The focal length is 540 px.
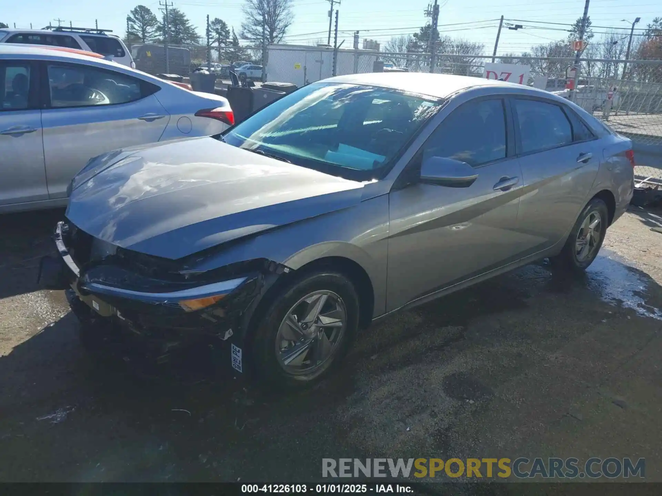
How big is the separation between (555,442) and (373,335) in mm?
1366

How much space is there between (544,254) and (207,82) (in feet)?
40.7

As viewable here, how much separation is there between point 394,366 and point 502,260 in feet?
4.32

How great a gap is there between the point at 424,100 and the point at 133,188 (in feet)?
6.32

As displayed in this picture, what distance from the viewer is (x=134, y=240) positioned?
8.34 feet

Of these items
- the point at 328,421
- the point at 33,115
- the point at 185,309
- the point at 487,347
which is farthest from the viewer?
the point at 33,115

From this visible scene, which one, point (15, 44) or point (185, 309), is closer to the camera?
point (185, 309)

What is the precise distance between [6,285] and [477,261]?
3.51 m

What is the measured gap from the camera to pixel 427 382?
3.27 meters

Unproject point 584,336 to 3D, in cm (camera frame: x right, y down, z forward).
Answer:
(189, 66, 401)

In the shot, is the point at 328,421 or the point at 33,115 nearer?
the point at 328,421

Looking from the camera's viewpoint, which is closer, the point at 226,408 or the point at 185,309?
the point at 185,309

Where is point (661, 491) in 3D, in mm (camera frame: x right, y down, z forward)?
(1601, 1181, 2600)

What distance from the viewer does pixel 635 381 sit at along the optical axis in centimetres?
347

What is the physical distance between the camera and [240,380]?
10.1ft

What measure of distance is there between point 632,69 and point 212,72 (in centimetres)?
1326

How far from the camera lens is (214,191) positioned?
2.83 m

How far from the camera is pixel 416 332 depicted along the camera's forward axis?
3.87 metres

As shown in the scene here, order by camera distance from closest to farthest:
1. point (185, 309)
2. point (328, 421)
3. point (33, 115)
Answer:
point (185, 309)
point (328, 421)
point (33, 115)

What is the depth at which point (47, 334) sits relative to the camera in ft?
11.3

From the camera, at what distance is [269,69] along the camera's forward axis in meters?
26.4

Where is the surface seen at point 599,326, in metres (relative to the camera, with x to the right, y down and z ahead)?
(2.11, 0.61, 4.20)

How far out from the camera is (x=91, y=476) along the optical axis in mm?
2381
